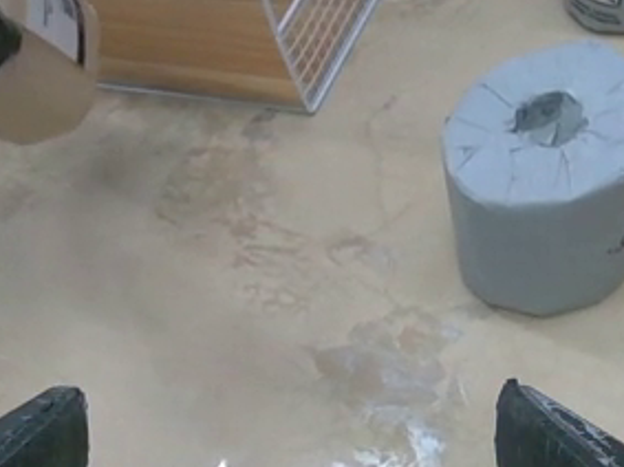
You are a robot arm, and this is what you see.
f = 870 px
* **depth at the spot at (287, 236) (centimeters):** 60
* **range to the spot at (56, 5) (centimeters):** 52
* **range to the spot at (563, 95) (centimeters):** 45
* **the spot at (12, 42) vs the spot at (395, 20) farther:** spot at (395, 20)
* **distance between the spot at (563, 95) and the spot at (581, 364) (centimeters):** 15
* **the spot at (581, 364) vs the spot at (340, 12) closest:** spot at (581, 364)
